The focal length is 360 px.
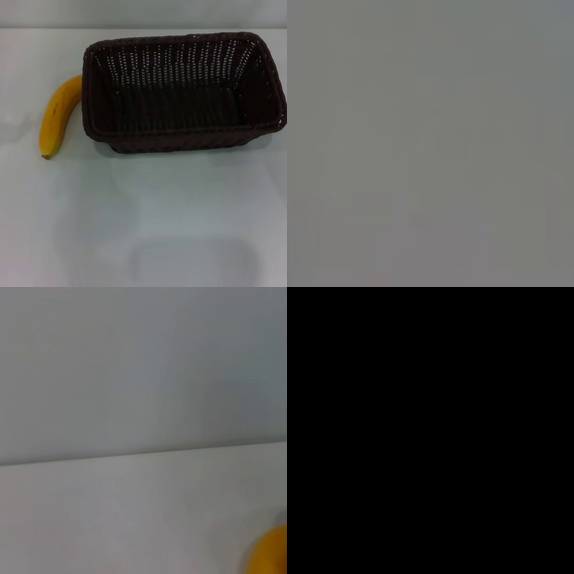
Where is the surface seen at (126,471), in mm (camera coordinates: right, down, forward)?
(-21, 52, 462)

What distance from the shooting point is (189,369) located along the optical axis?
0.430 m

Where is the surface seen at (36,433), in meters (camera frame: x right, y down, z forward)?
(-0.133, 0.004, 0.452)

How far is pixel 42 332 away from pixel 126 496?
204 millimetres

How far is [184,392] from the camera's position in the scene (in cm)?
45.1

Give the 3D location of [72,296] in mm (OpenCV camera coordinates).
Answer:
(-68, -128, 351)

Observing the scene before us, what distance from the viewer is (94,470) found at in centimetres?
46.2

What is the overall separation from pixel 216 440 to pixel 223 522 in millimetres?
143

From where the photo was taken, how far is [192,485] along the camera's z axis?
1.469ft

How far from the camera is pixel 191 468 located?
473 millimetres

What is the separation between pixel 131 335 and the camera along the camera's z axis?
1.276 ft

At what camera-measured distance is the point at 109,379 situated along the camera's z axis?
42.0 centimetres

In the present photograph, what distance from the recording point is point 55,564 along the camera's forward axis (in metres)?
0.353

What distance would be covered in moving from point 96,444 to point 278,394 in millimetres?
247

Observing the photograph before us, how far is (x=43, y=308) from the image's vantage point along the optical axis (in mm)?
355

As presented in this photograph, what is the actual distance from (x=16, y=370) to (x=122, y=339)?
11.9 cm

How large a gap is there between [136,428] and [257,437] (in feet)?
0.594

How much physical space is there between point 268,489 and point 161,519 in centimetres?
14.3
